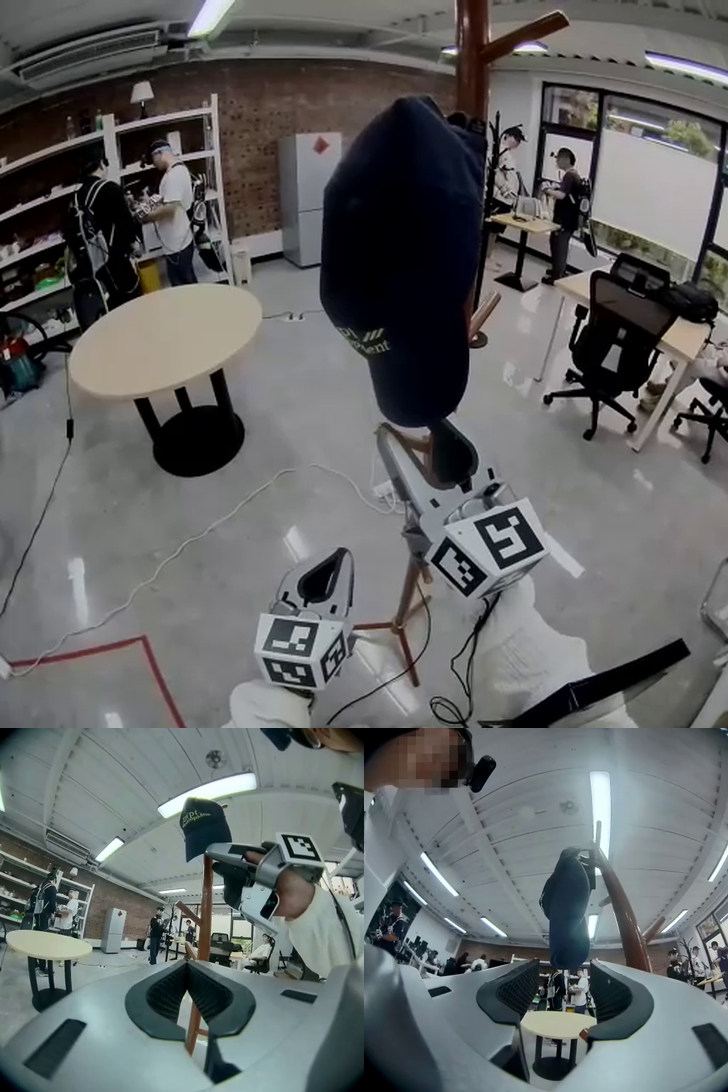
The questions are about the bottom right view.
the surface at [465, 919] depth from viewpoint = 13 feet
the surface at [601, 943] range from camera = 11 feet
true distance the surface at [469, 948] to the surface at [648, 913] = 24 feet
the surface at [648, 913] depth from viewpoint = 7 feet
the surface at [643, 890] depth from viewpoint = 5 feet
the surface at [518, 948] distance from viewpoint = 14 feet
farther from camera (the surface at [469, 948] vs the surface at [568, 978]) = the surface at [469, 948]
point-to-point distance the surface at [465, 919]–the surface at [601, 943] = 17 feet
